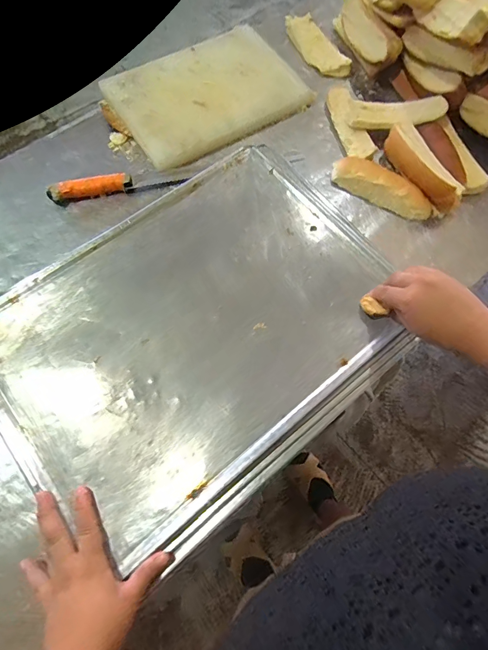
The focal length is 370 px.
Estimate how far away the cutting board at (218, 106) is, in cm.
61.7
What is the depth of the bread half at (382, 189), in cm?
55.4
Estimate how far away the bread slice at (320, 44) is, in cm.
66.4
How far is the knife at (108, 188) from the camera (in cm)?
54.3
